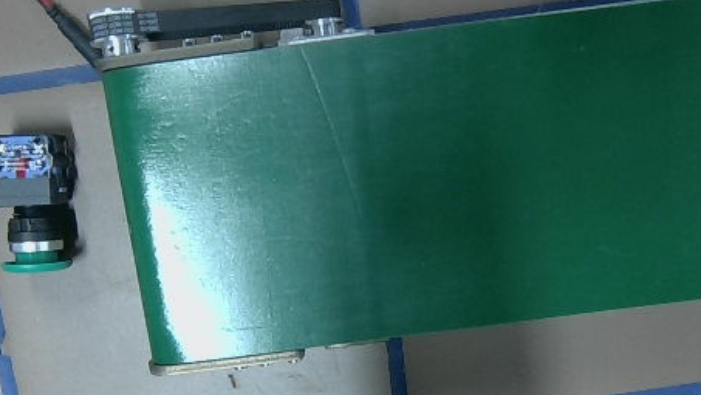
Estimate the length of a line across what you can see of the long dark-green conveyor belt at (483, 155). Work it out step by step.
Actual span: about 14.6 cm
Endpoints: (467, 25), (505, 321)
Span in pixels = sqrt((505 - 467)^2 + (321 - 25)^2) = 298 px
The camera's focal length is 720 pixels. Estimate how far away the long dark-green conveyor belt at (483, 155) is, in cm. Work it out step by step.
Distance = focal length * actual span / span in pixels = 720 * 14.6 / 298 = 35.3 cm
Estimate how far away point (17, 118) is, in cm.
42.2
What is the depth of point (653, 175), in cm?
35.3
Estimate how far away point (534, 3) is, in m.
0.408
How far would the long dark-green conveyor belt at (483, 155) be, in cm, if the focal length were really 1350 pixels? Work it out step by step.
Distance = focal length * actual span / span in pixels = 1350 * 14.6 / 298 = 66.1 cm
